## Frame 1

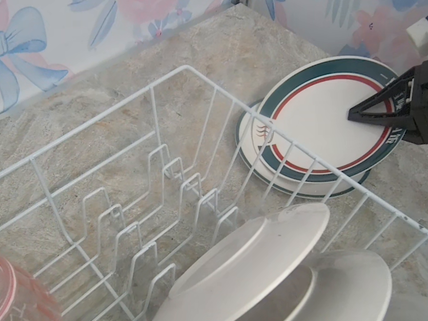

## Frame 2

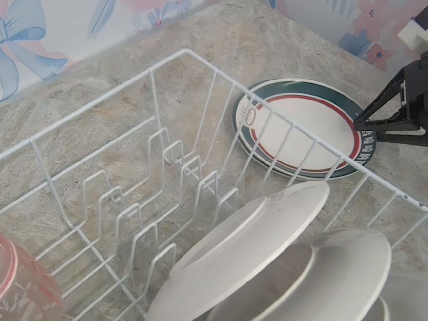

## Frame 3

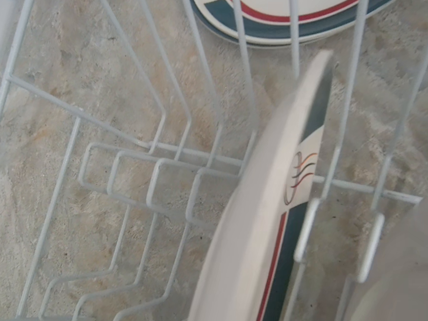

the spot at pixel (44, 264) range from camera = 0.284m.
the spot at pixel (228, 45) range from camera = 0.272m.
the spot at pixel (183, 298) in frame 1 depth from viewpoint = 0.223m.
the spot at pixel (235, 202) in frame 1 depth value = 0.412m.
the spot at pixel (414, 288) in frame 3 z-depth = 0.125m.
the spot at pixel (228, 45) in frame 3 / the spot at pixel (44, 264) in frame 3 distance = 0.244m.
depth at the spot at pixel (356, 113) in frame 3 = 0.230m.
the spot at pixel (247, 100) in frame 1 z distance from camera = 0.543m.
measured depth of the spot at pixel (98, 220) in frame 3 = 0.275m.
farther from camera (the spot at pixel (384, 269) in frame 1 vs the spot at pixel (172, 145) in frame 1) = The spot at pixel (172, 145) in frame 1.
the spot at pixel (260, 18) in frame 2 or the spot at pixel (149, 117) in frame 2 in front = The spot at pixel (149, 117) in frame 2.
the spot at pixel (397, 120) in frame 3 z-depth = 0.221m.
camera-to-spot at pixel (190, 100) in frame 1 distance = 0.528m.
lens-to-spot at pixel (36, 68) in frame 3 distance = 0.349m.
